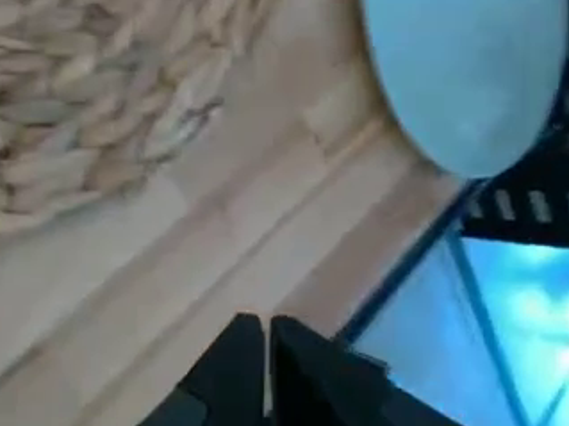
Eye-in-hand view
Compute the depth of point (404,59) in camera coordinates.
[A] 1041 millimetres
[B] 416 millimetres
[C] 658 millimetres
[B]
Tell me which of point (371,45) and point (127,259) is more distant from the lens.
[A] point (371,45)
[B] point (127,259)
[A]
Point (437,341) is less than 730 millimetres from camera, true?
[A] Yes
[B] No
[B]
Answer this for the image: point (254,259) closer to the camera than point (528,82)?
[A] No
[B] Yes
[B]
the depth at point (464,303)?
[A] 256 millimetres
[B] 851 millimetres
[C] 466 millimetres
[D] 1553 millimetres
[D]
